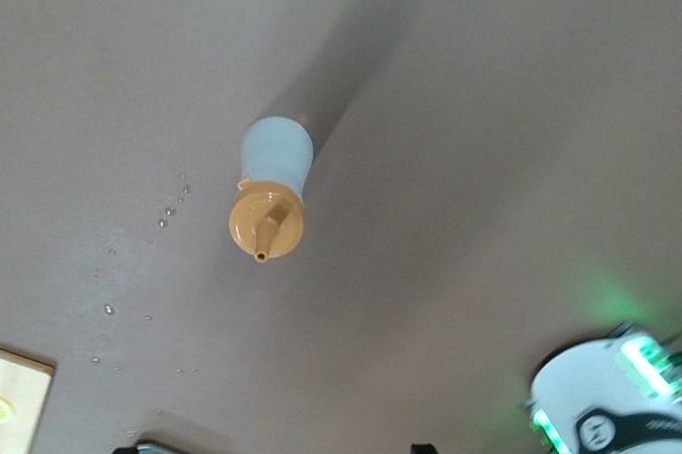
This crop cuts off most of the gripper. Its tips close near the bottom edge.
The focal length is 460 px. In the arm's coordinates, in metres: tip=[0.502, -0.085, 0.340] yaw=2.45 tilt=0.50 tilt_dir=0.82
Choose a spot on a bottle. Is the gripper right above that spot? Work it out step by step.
Bottle: at (271, 177)
Where the gripper would land: (296, 214)
Offset right in the picture ≈ -0.018 m
Offset up in the picture ≈ 0.016 m
Picture right, in the arm's axes = (cos(yaw), sin(yaw)) = (cos(2.45), sin(2.45)) = (-0.770, 0.638)
Picture up, in the arm's axes = (-sin(yaw), cos(yaw)) = (-0.638, -0.770)
Move = offset right · picture right + offset up · picture up = -0.018 · (-0.770, 0.638) + 0.016 · (-0.638, -0.770) = (0.004, -0.024) m
Target = tip + move = (0.502, -0.085) + (0.004, -0.024) = (0.506, -0.109) m
Distance to move = √(0.004² + (-0.024)²) = 0.024 m
Lined up (within 0.02 m)? 0.024 ≥ 0.02, so no
